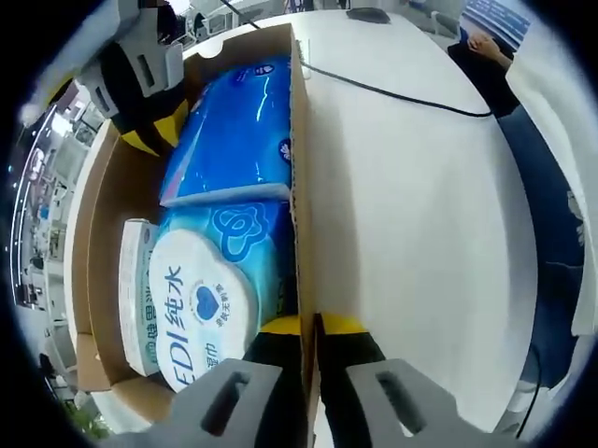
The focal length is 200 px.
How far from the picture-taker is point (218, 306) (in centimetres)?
7.9

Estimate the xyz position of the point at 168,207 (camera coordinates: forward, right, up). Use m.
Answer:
(0.113, -0.099, 0.013)

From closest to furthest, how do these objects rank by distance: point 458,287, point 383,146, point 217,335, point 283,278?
point 217,335
point 283,278
point 458,287
point 383,146

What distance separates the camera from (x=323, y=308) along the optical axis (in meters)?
0.132

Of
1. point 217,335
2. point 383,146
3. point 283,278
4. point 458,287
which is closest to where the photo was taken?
point 217,335

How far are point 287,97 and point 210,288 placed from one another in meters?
0.122

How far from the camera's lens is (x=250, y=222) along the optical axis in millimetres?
98

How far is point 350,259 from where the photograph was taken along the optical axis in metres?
0.138

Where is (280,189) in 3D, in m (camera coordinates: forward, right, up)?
(0.100, -0.015, 0.019)

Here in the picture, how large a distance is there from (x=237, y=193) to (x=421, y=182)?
0.140m

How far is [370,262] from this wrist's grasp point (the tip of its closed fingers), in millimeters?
53

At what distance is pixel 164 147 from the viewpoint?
0.122 metres

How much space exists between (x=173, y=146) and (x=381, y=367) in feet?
0.626

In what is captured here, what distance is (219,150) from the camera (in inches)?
4.12

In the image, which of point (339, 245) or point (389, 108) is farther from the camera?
point (389, 108)

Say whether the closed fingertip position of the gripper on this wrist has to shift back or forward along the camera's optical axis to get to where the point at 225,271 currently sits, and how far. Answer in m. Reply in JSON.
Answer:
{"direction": "back", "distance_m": 0.041}

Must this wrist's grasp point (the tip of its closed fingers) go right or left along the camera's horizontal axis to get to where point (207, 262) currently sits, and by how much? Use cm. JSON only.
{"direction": "left", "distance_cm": 4.7}

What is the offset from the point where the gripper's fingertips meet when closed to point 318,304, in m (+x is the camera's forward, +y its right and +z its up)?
(0.008, 0.008, -0.006)

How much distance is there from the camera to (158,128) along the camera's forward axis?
0.332 ft

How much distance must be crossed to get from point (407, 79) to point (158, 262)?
30.9 cm

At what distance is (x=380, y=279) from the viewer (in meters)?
0.131

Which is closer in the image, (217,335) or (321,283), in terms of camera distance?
(217,335)

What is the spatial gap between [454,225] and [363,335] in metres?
0.119

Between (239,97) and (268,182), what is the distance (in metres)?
0.078

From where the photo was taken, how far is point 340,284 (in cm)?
13.4

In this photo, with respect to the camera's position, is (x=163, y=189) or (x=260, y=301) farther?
(x=163, y=189)

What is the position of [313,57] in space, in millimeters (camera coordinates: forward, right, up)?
(206, 5, 242)
